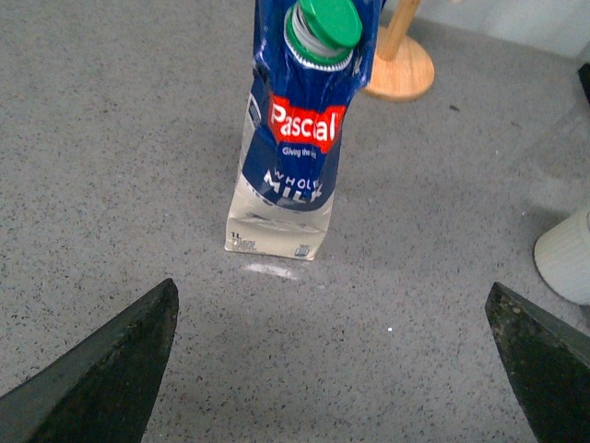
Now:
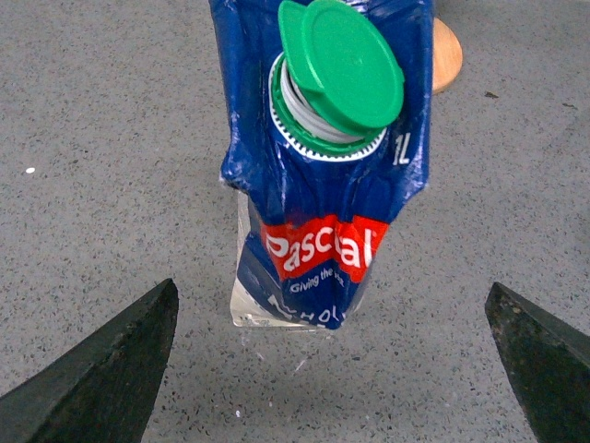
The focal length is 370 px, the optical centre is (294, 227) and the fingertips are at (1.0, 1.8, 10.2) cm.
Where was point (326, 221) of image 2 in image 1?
[309, 114]
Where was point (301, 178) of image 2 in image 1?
[297, 78]
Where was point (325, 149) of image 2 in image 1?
[313, 59]
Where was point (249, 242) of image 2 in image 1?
[258, 130]
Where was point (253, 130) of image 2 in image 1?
[274, 41]
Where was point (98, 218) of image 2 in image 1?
[120, 156]
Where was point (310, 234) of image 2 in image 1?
[298, 118]
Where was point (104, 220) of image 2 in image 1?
[125, 158]
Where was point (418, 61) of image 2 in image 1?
[370, 18]
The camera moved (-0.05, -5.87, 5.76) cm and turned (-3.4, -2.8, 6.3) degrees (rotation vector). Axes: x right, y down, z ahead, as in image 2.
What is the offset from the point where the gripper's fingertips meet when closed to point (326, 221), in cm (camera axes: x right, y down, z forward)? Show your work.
In image 1: (309, 114)
Lens distortion: small
Without the rotation = (309, 114) rotated by (3.4, 2.8, -6.3) degrees = (314, 87)
Shift in y = 87 - 221 = -134 px
Pixels from centre = 87 - 227 = -140 px
Depth = (focal length · move down - pixels from centre · move ahead) / shift = (370 · (-5.87) - (-140) · 5.76) / (-134) = (-2171.9 - (-806.4)) / (-134) = -1365.5 / (-134) = 10.2 cm
Right of the camera = (x - centre x) · depth / focal length = (326 - 294) · 10.2 / 370 = 0.9 cm
Down from the camera = (y - centre y) · depth / focal length = (221 - 227) · 10.2 / 370 = -0.2 cm
From the fingertips = (right, down, depth) - fingertips = (0.9, -0.2, 10.2) - (1.0, 1.8, 10.2) = (-0.1, -2.0, 0.0) cm
Between the fingers? maybe
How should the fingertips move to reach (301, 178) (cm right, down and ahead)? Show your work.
In image 1: (297, 78)
Lens distortion: small
Without the rotation = (297, 78) rotated by (3.4, 2.8, -6.3) degrees = (297, 51)
Shift in y = 51 - 178 = -127 px
Pixels from centre = 51 - 227 = -176 px
Depth = (focal length · move down - pixels from centre · move ahead) / shift = (370 · (-5.87) - (-176) · 5.76) / (-127) = (-2171.9 - (-1013.76)) / (-127) = -1158.14 / (-127) = 9.1 cm
Right of the camera = (x - centre x) · depth / focal length = (301 - 294) · 9.1 / 370 = 0.2 cm
Down from the camera = (y - centre y) · depth / focal length = (178 - 227) · 9.1 / 370 = -1.2 cm
From the fingertips = (right, down, depth) - fingertips = (0.2, -1.2, 9.1) - (1.0, 1.8, 10.2) = (-0.8, -3.0, -1.1) cm
Between the fingers? no
